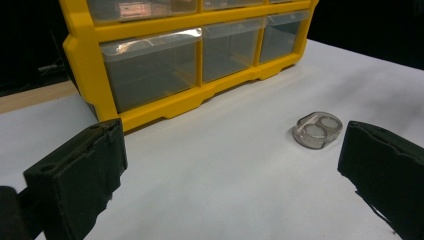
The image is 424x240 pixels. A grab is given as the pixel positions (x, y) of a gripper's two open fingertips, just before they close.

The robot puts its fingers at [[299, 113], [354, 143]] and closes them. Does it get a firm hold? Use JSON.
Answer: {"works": true}

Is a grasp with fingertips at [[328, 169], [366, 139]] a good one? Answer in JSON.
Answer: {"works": false, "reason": "misses"}

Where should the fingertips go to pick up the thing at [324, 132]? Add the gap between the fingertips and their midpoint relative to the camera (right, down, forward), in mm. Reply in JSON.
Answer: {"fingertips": [[298, 115], [339, 153]], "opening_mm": 74, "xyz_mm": [131, 16, 269]}

